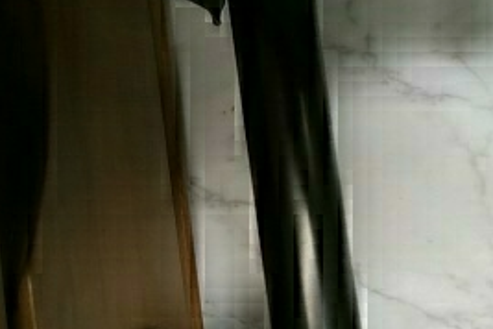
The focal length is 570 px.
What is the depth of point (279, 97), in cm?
13.3
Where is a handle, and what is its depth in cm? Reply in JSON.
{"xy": [285, 159], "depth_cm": 13.2}
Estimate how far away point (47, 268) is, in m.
0.115
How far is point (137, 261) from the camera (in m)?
0.162
